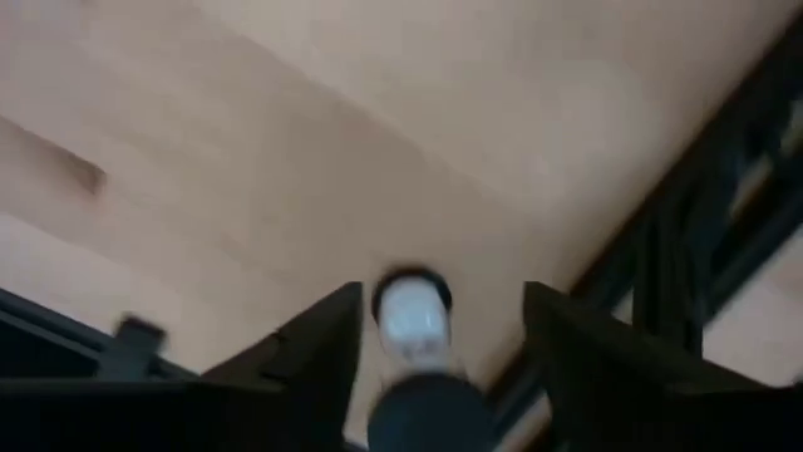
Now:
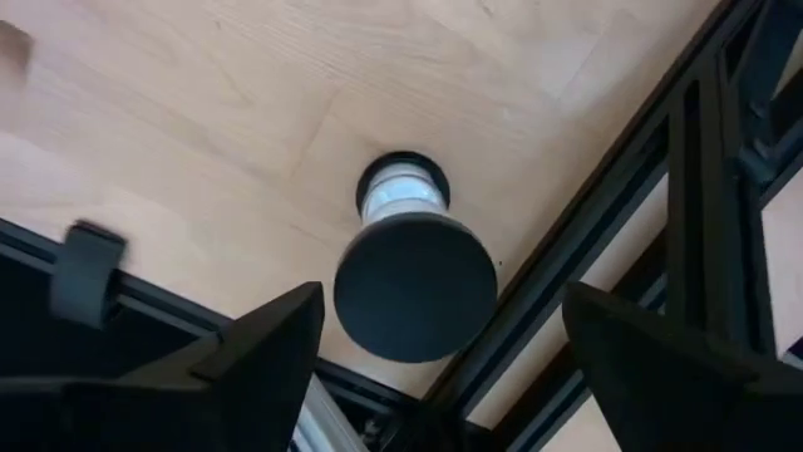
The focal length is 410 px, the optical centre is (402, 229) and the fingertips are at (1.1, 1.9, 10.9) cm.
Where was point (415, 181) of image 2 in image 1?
[424, 298]
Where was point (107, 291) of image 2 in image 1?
[147, 371]
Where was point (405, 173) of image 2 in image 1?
[415, 290]
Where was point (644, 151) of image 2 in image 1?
[614, 279]
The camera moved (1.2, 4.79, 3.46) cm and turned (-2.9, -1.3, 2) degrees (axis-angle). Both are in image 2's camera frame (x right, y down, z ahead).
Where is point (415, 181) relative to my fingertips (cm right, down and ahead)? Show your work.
In image 1: (424, 298)
Lens distortion: small
With the camera's turn undone = (424, 298) rotated by (2.9, 1.3, -2) degrees = (435, 276)
Disparity in y = 276 - 181 = 95 px
Pixels from centre = 276 - 229 = 47 px
Depth = (focal length * move down - pixels from centre * move ahead) / disparity = (410 * 4.79 - 47 * 3.46) / 95 = (1963.9 - 162.62) / 95 = 1801.28 / 95 = 19.0 cm
Right of the camera = (x - centre x) * depth / focal length = (415 - 402) * 19.0 / 410 = 0.6 cm
Down from the camera = (y - centre y) * depth / focal length = (181 - 229) * 19.0 / 410 = -2.2 cm
From the fingertips = (right, down, depth) - fingertips = (0.6, -2.2, 19.0) - (1.1, 1.9, 10.9) = (-0.5, -4.1, 8.1) cm
Would closing now pinch that exact spot? no
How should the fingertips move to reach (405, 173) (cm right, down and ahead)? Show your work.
In image 1: (415, 290)
Lens distortion: small
With the camera's turn undone = (415, 290) rotated by (2.9, 1.3, -2) degrees = (426, 268)
Disparity in y = 268 - 173 = 95 px
Pixels from centre = 268 - 229 = 39 px
Depth = (focal length * move down - pixels from centre * move ahead) / disparity = (410 * 4.79 - 39 * 3.46) / 95 = (1963.9 - 134.94) / 95 = 1828.96 / 95 = 19.3 cm
Right of the camera = (x - centre x) * depth / focal length = (405 - 402) * 19.3 / 410 = 0.1 cm
Down from the camera = (y - centre y) * depth / focal length = (173 - 229) * 19.3 / 410 = -2.6 cm
From the fingertips = (right, down, depth) - fingertips = (0.1, -2.6, 19.3) - (1.1, 1.9, 10.9) = (-1.0, -4.5, 8.4) cm
Would closing now pinch that exact spot? no
